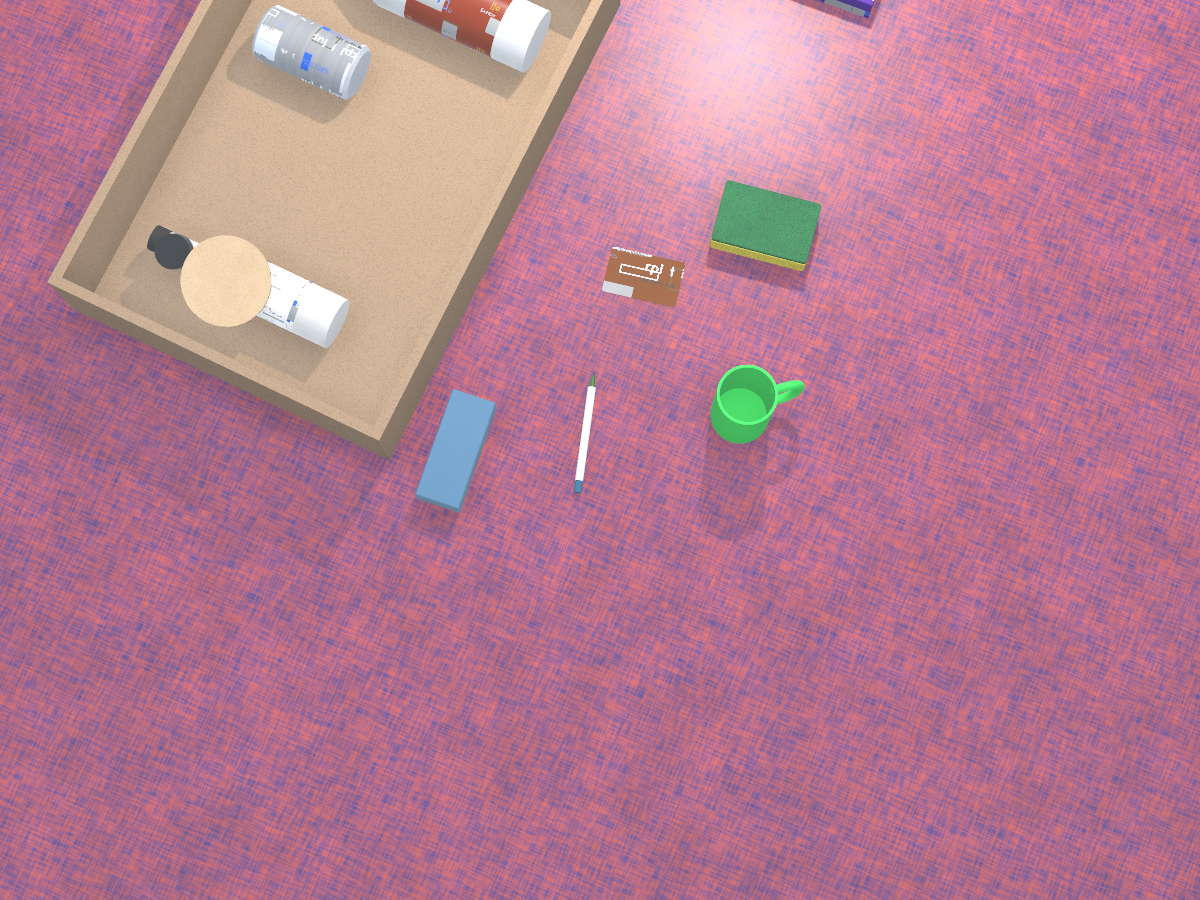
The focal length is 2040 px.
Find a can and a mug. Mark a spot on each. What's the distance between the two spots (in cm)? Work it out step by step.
Can: pixel (311, 52), depth ≈ 230.6 cm
Mug: pixel (748, 402), depth ≈ 230.3 cm
Gap in the image plane ≈ 63.1 cm
Depth gap = 230.6 - 230.3 = 0.3 cm
Total distance = √(gap in the image plane² + depth gap²) = √(63.1² + 0.3²) = 63.1 cm
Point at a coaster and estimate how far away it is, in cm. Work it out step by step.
Location: (226, 281)
Edge pixels: (226, 235), (226, 326)
Size in the image = 326 - 235 = 91 px
Actual size ≈ 10.0 cm
Depth = focal length × actual size / size in the image = 2040 × 10.0 / 91 = 224.2 cm
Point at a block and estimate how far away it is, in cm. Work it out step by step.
Location: (456, 450)
Edge pixels: (437, 504), (475, 396)
Size in the image = √((475 - 437)² + (504 - 396)²) = 114 px
Actual size ≈ 12.8 cm
Depth = focal length × actual size / size in the image = 2040 × 12.8 / 114 = 229.1 cm
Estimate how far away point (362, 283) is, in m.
2.33
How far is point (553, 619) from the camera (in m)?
2.26
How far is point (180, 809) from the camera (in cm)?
222.2
